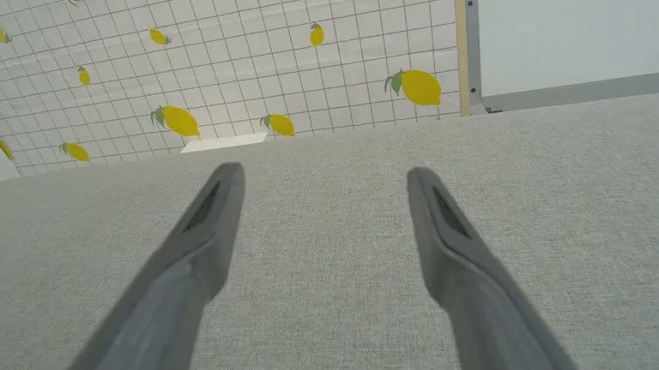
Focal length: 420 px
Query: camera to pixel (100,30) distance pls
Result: 912 millimetres
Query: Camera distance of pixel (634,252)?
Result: 245 millimetres
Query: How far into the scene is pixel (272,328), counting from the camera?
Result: 249 millimetres
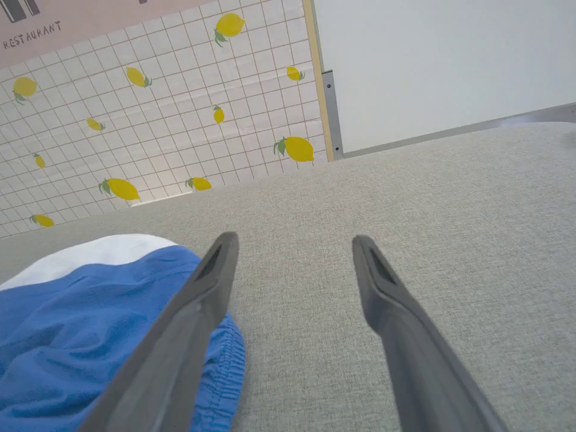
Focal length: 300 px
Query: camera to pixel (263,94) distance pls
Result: 812 millimetres
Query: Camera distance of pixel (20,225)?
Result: 1013 millimetres
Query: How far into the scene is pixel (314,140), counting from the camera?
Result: 887 millimetres
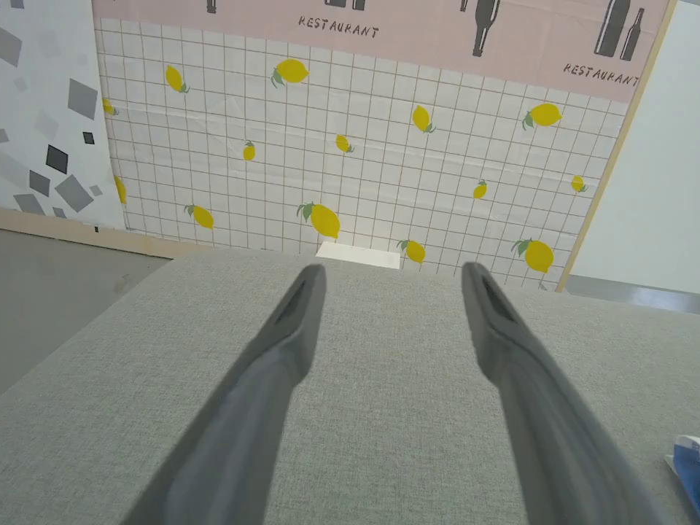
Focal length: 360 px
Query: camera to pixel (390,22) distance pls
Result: 731 millimetres
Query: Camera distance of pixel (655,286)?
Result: 1114 millimetres
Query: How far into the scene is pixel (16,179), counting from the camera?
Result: 1040 millimetres
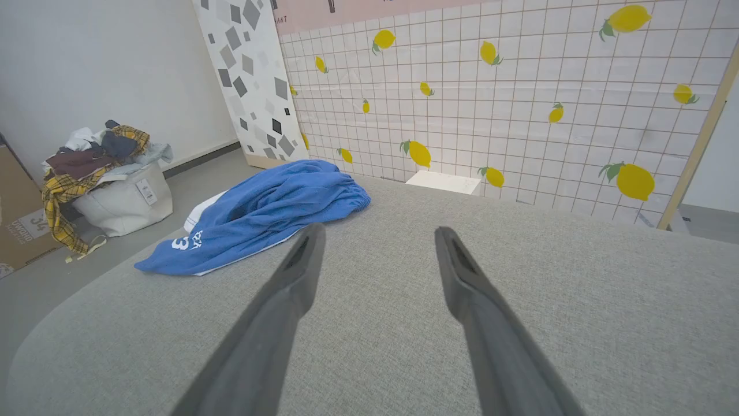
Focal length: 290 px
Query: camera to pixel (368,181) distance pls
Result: 511 millimetres
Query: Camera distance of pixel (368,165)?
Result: 1149 millimetres
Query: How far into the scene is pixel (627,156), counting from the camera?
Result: 660 millimetres
